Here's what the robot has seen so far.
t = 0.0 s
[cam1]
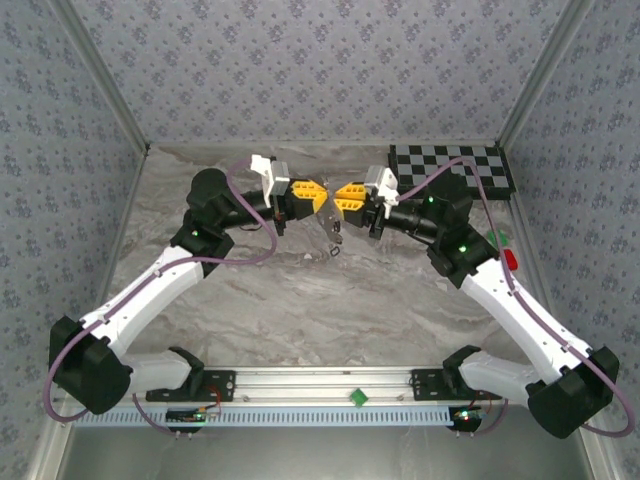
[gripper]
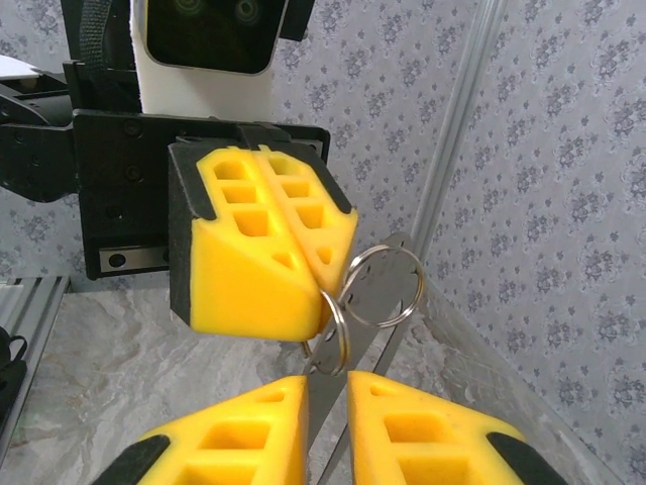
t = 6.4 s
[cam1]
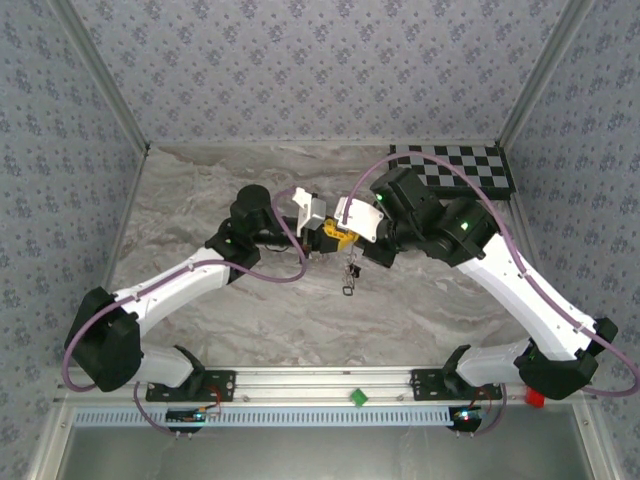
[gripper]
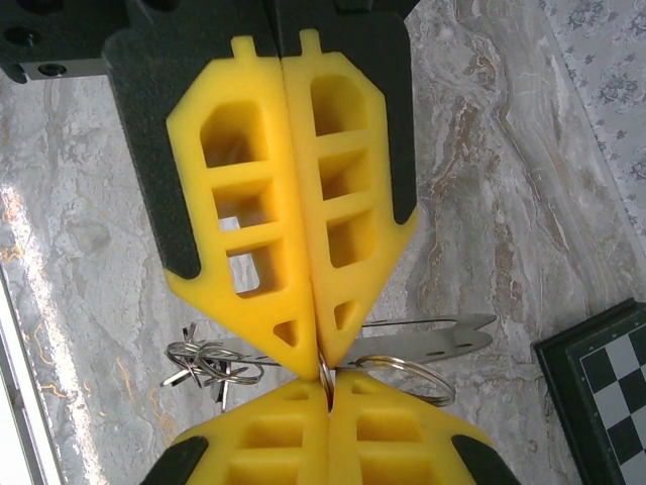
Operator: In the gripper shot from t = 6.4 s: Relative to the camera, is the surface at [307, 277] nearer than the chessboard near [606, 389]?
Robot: yes
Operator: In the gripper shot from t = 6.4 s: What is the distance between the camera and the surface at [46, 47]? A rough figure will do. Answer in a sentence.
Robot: Relative to the camera, the surface at [46, 47] sits at a depth of 8 cm.
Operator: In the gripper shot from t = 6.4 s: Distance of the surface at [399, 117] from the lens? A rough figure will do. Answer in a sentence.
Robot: As far as I can tell, the surface at [399, 117] is 8 cm from the camera.
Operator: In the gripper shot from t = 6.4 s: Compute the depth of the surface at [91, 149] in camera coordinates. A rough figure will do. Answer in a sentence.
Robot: The z-distance from the camera to the surface at [91, 149] is 37 cm.
